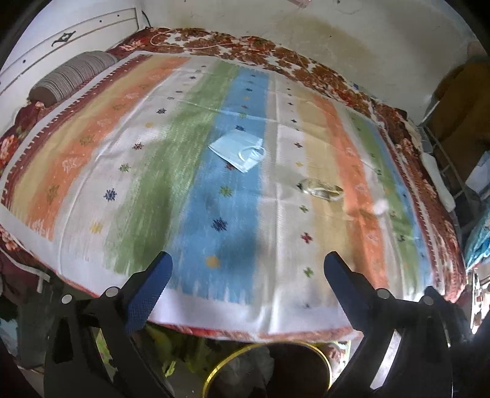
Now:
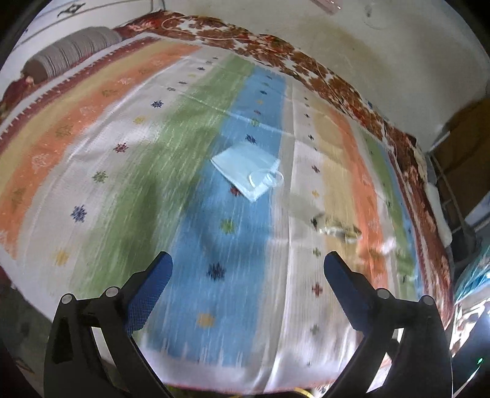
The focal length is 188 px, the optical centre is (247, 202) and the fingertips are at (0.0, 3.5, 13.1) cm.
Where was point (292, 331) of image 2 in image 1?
[286, 271]
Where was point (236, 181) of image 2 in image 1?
[230, 159]
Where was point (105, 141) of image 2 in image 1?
[124, 143]
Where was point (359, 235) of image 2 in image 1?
[341, 193]
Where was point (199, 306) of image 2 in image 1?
[207, 250]
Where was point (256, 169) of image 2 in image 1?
[243, 148]
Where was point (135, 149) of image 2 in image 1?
[149, 146]
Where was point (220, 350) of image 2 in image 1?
[226, 287]
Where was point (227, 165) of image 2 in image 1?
[222, 148]
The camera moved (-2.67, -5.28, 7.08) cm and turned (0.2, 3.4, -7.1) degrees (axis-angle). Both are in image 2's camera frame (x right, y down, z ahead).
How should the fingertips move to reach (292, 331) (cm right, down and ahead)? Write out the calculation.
In image 1: (286, 271)
Lens distortion: too large to triangulate
Depth by eye: about 19.1 cm
Right of the camera: about 5.5 cm
Down from the camera: about 16.2 cm
From the fingertips = (right, down, depth) - fingertips = (5.5, 16.2, 19.1) - (0.0, 3.5, 13.1) = (5.5, 12.7, 6.0) cm
Between the fingers? no
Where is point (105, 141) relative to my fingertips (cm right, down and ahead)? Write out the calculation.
In image 1: (124, 143)
Lens distortion: too large to triangulate
Depth by eye: about 21.5 cm
Right of the camera: about -21.7 cm
Down from the camera: about -9.2 cm
From the fingertips = (right, down, depth) - fingertips = (-21.7, -9.2, 21.5) - (0.0, 3.5, 13.1) = (-21.7, -12.7, 8.4) cm
Between the fingers? no
